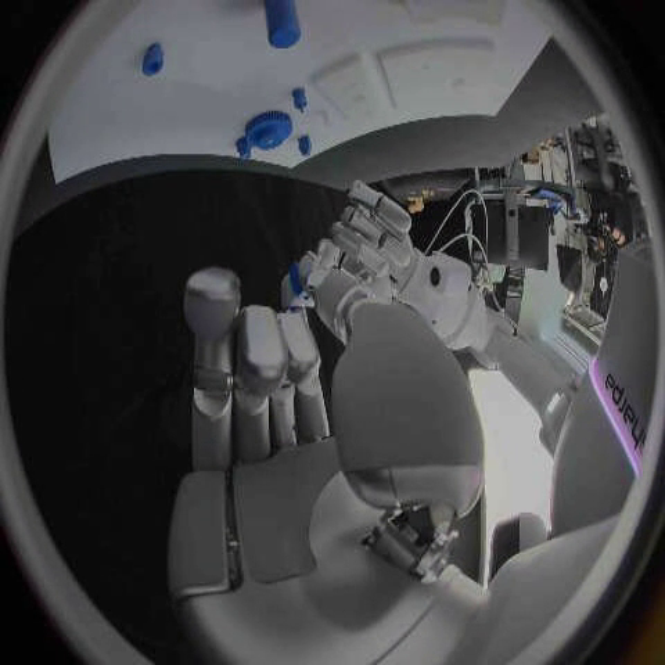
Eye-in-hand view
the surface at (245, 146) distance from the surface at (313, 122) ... 9.6 cm.
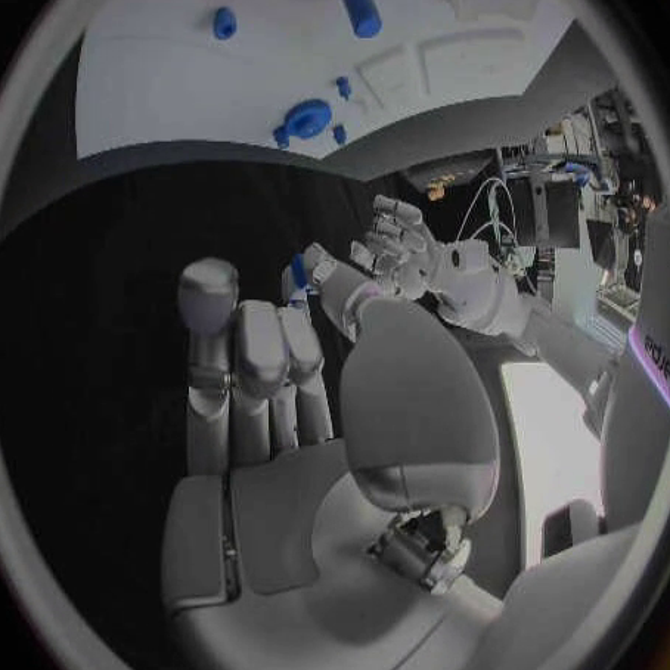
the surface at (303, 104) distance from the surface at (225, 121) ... 9.0 cm.
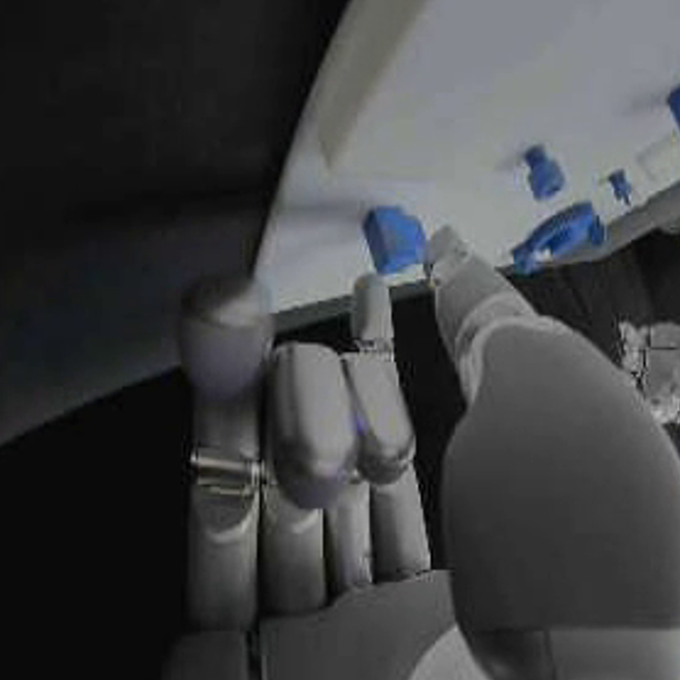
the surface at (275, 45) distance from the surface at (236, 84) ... 1.4 cm.
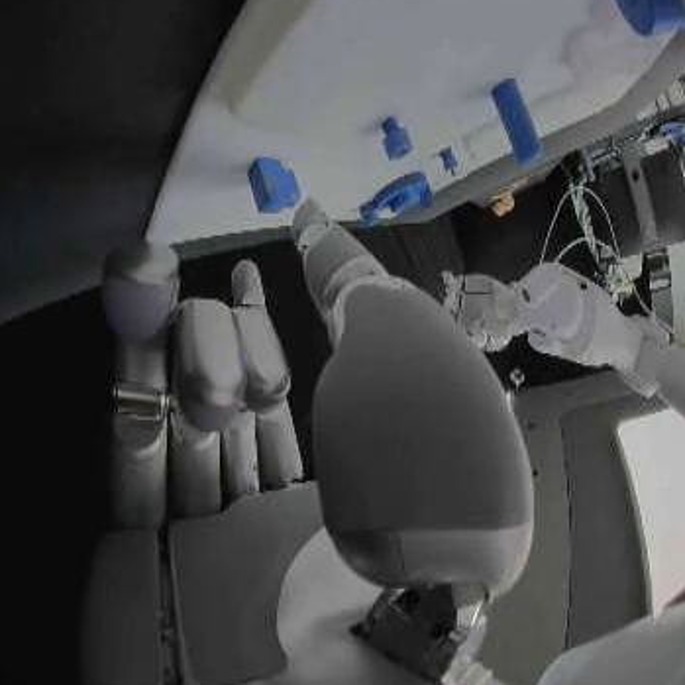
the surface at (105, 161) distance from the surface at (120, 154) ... 0.8 cm.
